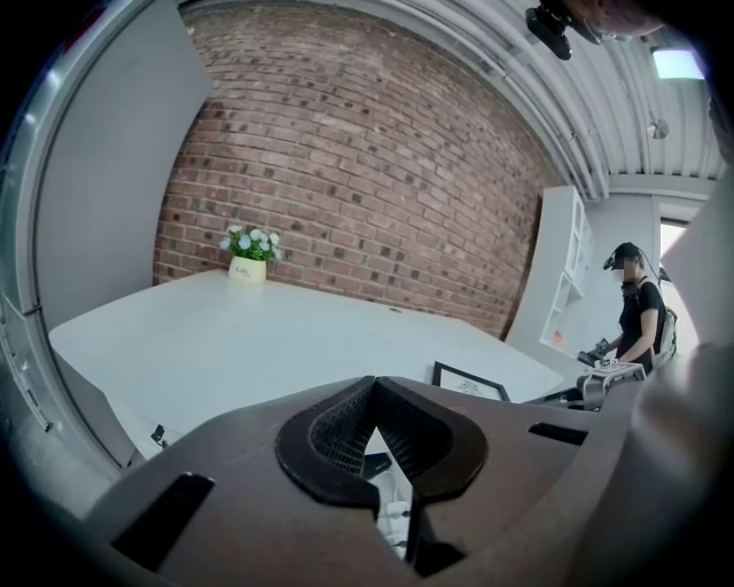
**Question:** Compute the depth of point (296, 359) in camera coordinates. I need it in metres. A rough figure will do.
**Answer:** Point (296, 359) sits about 0.26m away.

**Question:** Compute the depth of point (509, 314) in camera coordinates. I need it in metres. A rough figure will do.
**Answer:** Point (509, 314) sits about 1.17m away.

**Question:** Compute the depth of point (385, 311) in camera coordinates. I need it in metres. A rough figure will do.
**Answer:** Point (385, 311) sits about 0.68m away.

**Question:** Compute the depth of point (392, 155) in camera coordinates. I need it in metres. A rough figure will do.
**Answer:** Point (392, 155) sits about 0.65m away.

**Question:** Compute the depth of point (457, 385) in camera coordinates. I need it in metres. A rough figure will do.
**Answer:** Point (457, 385) sits about 0.29m away.

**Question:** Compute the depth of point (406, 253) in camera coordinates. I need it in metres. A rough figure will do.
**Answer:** Point (406, 253) sits about 0.79m away.

